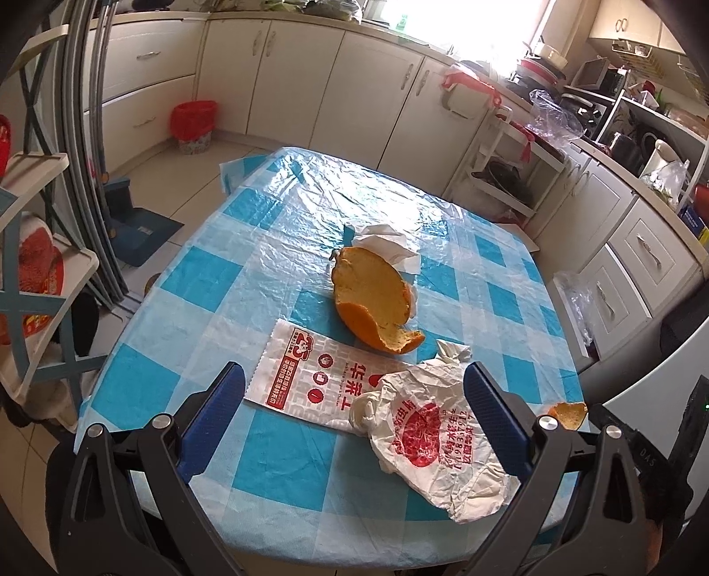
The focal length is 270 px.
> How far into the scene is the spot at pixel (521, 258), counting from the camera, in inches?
Roughly 16.6 in
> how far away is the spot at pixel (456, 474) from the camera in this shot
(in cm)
Roughly 14.9 cm
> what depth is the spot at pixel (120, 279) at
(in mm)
Roughly 523 mm
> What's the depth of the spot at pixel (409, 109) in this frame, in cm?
Roughly 102.9 cm
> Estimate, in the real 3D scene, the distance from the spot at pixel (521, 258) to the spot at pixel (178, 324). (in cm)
Roughly 50.4 cm
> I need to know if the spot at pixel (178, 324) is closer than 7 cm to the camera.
Nope
